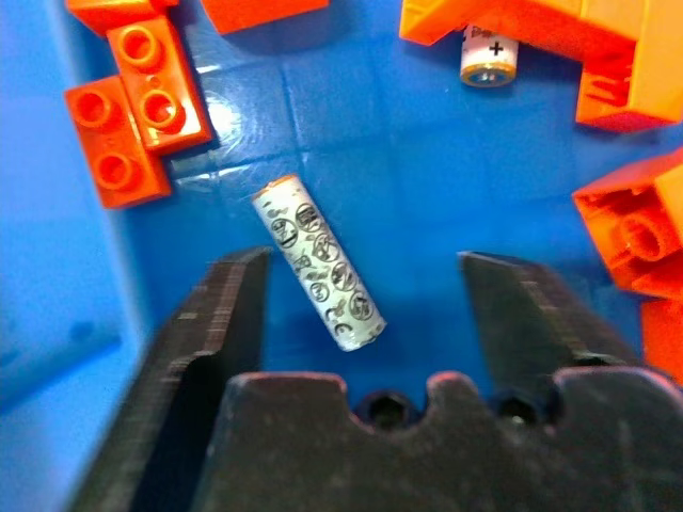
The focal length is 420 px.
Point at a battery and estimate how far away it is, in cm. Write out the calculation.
Pixel: (316, 264)
Endpoints: (271, 182), (367, 343)
Apparent span = sqrt((367 - 271)^2 + (343 - 182)^2) = 187 px
True span: about 5.1 cm
Distance = focal length * true span / apparent span = 420 * 5.1 / 187 = 11.5 cm
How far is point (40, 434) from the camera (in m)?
0.110
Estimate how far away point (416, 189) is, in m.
0.122
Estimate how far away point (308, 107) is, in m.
0.121
